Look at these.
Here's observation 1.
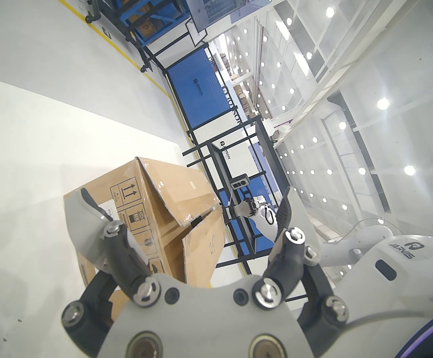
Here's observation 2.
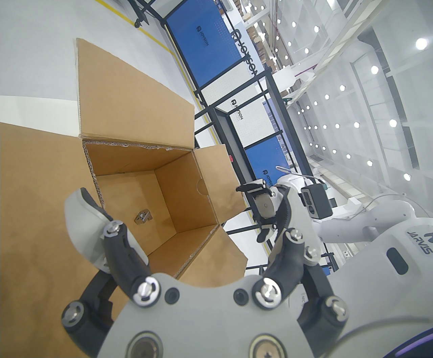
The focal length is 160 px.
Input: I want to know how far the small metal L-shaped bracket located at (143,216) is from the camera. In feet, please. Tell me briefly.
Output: 1.3 ft from the camera.
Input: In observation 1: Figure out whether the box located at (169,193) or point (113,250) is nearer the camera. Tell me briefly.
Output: Going with point (113,250).
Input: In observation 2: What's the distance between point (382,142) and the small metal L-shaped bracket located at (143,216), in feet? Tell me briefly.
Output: Straight line: 19.1 ft.
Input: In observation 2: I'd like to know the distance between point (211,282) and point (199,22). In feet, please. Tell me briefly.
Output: Close to 12.4 ft.
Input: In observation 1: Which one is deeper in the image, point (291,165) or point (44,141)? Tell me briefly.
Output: It's point (291,165).
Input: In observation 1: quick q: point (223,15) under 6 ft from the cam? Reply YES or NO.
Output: NO
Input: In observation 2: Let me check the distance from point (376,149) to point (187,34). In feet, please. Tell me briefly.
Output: Somewhere around 17.1 ft.
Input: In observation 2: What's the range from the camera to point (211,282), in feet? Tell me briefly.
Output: The camera is 1.0 ft from point (211,282).
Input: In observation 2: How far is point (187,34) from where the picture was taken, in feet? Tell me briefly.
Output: 9.1 ft from the camera.
